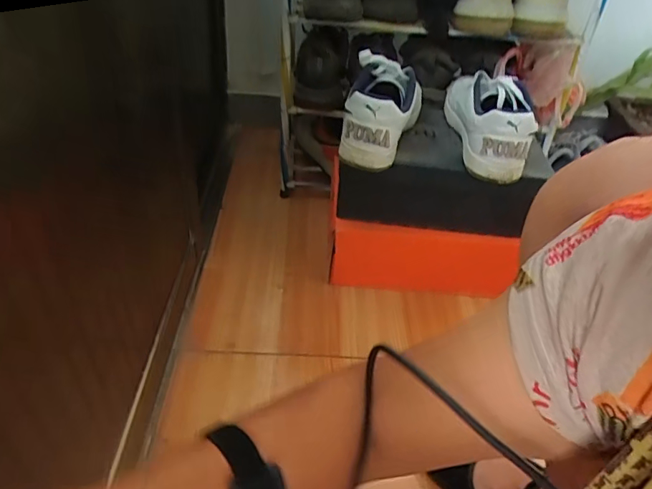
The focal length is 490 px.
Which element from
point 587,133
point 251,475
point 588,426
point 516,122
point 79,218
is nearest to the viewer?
point 588,426

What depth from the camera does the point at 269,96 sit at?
140.4 centimetres

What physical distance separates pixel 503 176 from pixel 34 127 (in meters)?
0.77

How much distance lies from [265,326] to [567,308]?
61.9 centimetres

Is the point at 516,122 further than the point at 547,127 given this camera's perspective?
No

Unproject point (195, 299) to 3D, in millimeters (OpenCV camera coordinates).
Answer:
(-212, 89, 797)

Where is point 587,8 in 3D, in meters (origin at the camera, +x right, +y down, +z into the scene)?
(0.449, -0.405, 0.842)

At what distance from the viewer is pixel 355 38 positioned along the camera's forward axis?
98.6cm

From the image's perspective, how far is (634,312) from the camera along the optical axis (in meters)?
0.22

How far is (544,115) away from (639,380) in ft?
2.71

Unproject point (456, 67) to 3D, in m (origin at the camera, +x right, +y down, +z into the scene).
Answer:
(0.256, -0.347, 0.960)

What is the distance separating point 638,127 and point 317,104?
0.81m

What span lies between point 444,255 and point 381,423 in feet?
1.53

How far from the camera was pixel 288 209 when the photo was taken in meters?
1.08

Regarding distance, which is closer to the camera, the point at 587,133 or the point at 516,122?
the point at 516,122

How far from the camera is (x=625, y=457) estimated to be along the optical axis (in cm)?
21.9

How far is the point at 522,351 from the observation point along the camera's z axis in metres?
0.27

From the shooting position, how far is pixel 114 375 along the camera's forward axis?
110.8 cm

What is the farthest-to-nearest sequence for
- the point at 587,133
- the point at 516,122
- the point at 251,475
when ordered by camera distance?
the point at 587,133 > the point at 516,122 > the point at 251,475

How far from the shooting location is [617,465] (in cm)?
22.3

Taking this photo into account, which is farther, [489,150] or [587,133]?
[587,133]

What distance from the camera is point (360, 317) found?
0.85 meters

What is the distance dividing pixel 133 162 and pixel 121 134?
94mm
